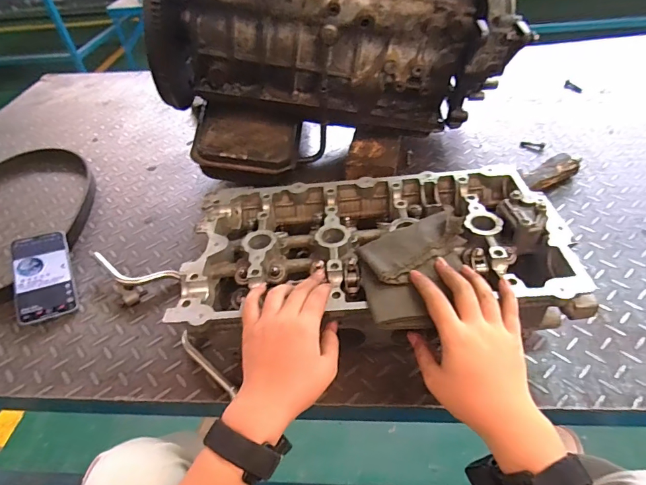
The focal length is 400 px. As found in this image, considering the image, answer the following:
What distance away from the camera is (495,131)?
84.3cm

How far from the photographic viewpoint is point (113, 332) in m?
0.572

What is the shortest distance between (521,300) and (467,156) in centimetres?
45.4

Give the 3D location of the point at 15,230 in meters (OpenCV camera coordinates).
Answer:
(-0.548, -0.022, 0.719)

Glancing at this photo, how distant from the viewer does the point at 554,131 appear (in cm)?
81.5

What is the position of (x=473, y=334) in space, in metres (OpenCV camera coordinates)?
(0.136, 0.084, 0.366)

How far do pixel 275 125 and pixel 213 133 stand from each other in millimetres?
116

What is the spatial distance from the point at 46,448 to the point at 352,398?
3.410ft

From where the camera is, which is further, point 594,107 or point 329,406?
point 594,107

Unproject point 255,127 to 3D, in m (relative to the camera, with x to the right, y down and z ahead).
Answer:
(-0.126, -0.216, 0.761)

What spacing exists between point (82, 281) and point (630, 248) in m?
0.839

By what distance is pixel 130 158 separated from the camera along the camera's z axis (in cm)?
87.4

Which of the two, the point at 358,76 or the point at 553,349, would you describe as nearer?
the point at 553,349

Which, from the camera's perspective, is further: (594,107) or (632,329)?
(594,107)

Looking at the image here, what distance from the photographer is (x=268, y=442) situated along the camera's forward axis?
0.348 m

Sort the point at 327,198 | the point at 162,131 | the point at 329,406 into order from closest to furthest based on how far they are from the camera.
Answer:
the point at 329,406, the point at 327,198, the point at 162,131

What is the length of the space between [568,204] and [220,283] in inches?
22.80

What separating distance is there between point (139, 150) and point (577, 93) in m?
0.978

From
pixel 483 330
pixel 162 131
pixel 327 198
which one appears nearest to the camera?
pixel 483 330

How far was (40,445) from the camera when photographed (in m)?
1.077

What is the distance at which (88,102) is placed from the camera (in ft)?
3.414

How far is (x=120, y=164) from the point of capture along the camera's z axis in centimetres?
86.3

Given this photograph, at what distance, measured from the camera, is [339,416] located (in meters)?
0.506
